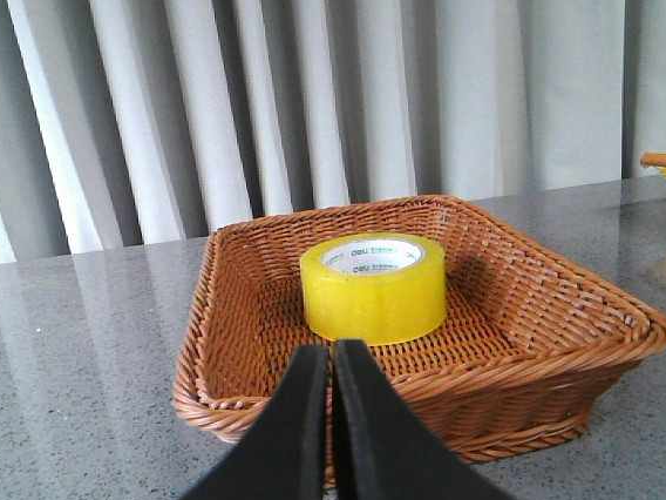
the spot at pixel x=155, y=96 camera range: 0.718 metres
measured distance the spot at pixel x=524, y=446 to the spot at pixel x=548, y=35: 0.591 metres
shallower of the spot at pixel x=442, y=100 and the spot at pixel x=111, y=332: the spot at pixel x=111, y=332
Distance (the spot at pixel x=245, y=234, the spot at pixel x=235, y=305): 0.135 metres
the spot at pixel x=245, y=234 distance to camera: 0.543 metres
